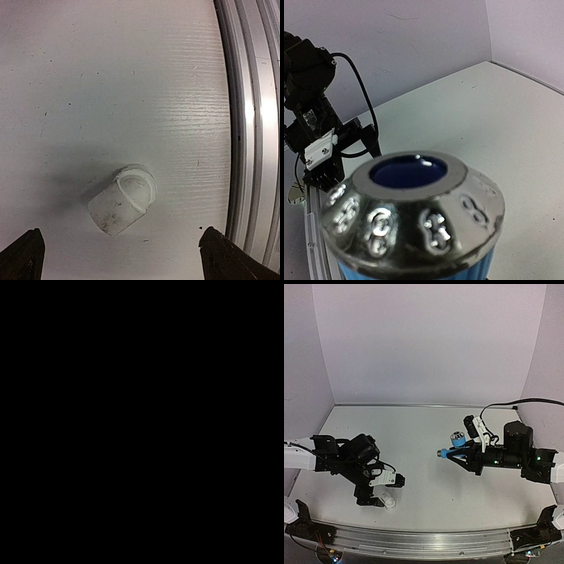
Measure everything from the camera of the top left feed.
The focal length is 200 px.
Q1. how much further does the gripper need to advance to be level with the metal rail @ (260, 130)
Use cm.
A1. Around 8.9 cm.

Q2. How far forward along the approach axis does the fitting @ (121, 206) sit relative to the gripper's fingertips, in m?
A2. Around 0.037 m.

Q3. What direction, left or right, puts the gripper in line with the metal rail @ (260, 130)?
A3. Right.

